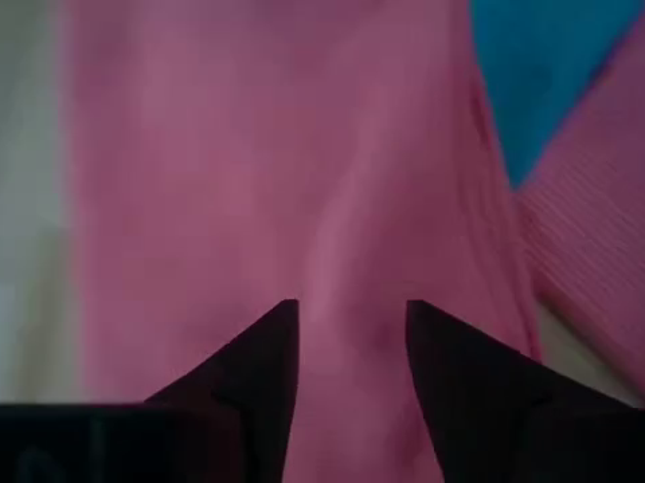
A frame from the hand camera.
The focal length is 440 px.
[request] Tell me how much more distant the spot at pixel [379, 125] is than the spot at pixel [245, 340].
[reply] About 5.7 centimetres.
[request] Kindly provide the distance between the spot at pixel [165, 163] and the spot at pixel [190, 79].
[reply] About 3.2 centimetres.
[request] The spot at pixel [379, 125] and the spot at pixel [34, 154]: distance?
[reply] About 13.6 centimetres.
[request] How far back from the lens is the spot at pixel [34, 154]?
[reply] About 16.9 centimetres.
